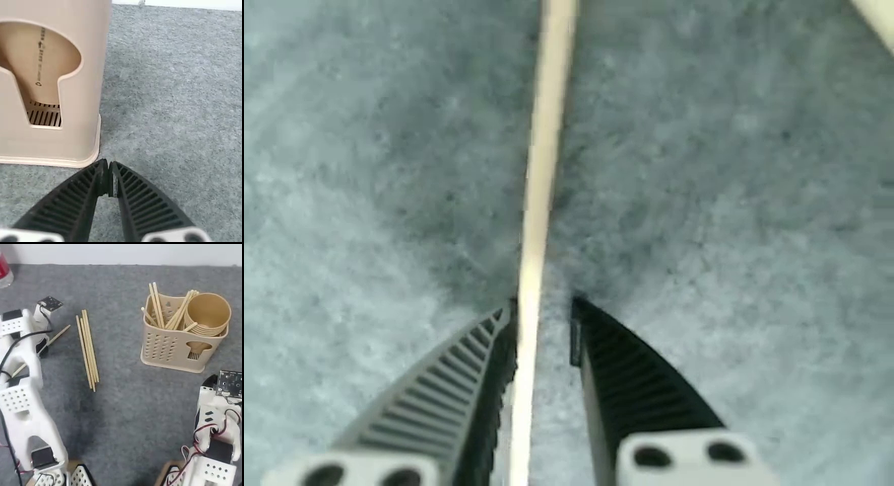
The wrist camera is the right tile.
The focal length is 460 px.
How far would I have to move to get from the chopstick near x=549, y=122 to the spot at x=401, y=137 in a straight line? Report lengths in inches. 1.3 inches
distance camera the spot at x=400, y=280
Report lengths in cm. 12.2 centimetres
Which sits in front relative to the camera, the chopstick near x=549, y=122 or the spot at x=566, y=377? the chopstick near x=549, y=122
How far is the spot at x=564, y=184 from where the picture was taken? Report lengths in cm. 10.8 centimetres
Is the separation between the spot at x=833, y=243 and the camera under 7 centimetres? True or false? false
